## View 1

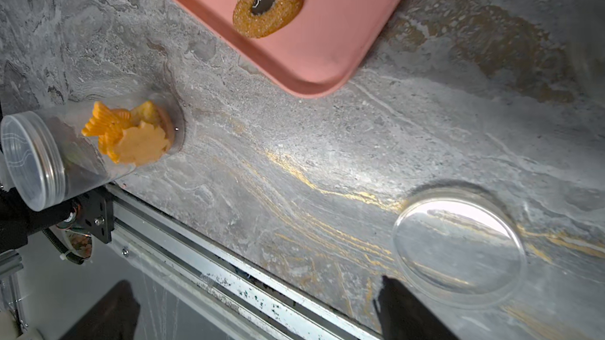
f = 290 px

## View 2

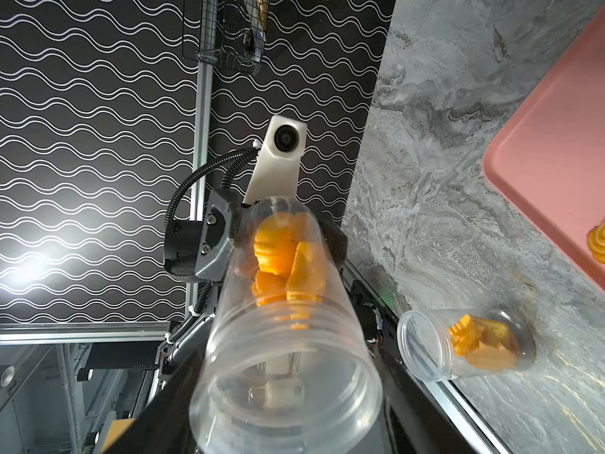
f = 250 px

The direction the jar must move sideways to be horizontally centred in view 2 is left.
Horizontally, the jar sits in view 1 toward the left.
